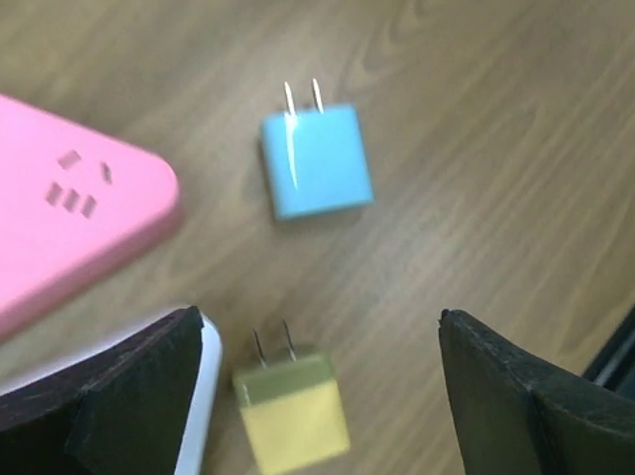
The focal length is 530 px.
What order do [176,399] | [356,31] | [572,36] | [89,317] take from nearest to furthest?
[176,399], [89,317], [356,31], [572,36]

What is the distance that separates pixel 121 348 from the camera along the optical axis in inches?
4.42

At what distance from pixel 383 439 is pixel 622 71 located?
232 millimetres

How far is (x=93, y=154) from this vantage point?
7.92 inches

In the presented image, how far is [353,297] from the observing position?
0.245 meters

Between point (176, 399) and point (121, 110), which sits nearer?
point (176, 399)

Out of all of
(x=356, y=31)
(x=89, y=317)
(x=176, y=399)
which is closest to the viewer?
(x=176, y=399)

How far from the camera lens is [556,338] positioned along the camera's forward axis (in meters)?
0.261

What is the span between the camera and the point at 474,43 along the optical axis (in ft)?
0.869

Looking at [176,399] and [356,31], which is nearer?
[176,399]

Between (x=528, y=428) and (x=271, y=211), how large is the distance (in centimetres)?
17.5

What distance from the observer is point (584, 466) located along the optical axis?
0.061 meters

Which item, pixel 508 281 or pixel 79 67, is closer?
pixel 79 67

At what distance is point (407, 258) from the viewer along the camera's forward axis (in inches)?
9.87

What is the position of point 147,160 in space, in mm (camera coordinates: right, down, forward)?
(-66, -30, 208)

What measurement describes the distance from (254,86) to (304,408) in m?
0.144

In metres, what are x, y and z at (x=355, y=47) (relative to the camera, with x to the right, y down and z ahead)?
(0.018, -0.090, 0.254)

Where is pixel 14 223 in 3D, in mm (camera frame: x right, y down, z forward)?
(-107, -5, 188)

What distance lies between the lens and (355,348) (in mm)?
243

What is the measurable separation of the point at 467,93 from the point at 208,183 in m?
0.135

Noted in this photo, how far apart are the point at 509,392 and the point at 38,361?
200mm

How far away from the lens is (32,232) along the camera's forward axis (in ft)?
0.624

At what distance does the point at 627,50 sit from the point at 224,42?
21.5 cm
